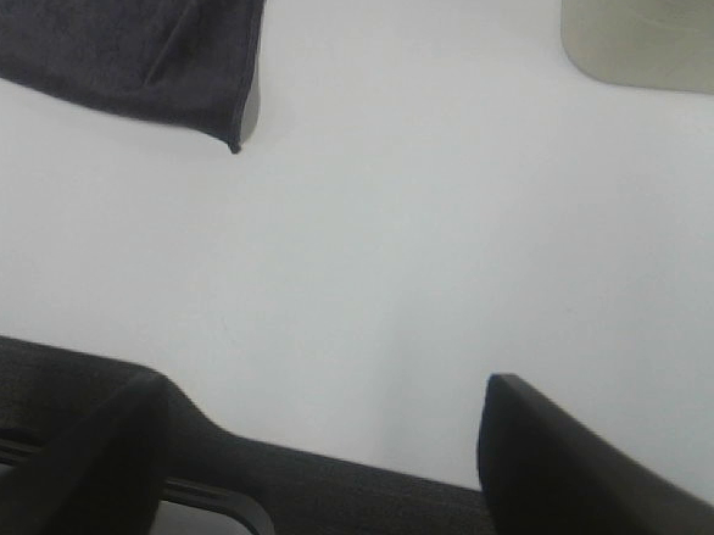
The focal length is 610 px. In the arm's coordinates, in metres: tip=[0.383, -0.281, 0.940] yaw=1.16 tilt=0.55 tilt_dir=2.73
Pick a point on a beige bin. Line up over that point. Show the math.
Beige bin: pixel (629, 37)
Going straight down, the gripper lands at: (315, 392)
Gap right in the picture: about 0.148 m
Gap up in the picture: about 0.168 m
Picture right, in the arm's axes = (cos(yaw), sin(yaw)) = (cos(1.16), sin(1.16)) = (0.399, 0.917)
Picture up, in the arm's axes = (-sin(yaw), cos(yaw)) = (-0.917, 0.399)
Move = gap right * picture right + gap up * picture up = 0.148 * (0.399, 0.917) + 0.168 * (-0.917, 0.399) = (-0.095, 0.203) m
Target = tip + move = (0.383, -0.281) + (-0.095, 0.203) = (0.288, -0.078) m
Length of the move = sqrt((-0.095)^2 + 0.203^2) = 0.224 m
Lined up before moving (within 0.02 m)? 0.224 >= 0.02, so no
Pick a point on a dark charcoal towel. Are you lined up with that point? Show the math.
Dark charcoal towel: pixel (157, 55)
Going straight down, the gripper lands at: (315, 392)
Gap right in the picture: about -0.090 m
Gap up in the picture: about 0.187 m
Picture right, in the arm's axes = (cos(yaw), sin(yaw)) = (cos(1.16), sin(1.16)) = (0.399, 0.917)
Picture up, in the arm's axes = (-sin(yaw), cos(yaw)) = (-0.917, 0.399)
Move = gap right * picture right + gap up * picture up = -0.090 * (0.399, 0.917) + 0.187 * (-0.917, 0.399) = (-0.207, -0.008) m
Target = tip + move = (0.383, -0.281) + (-0.207, -0.008) = (0.176, -0.289) m
Length of the move = sqrt((-0.207)^2 + (-0.008)^2) = 0.207 m
Lined up (within 0.02 m)? 0.207 >= 0.02, so no
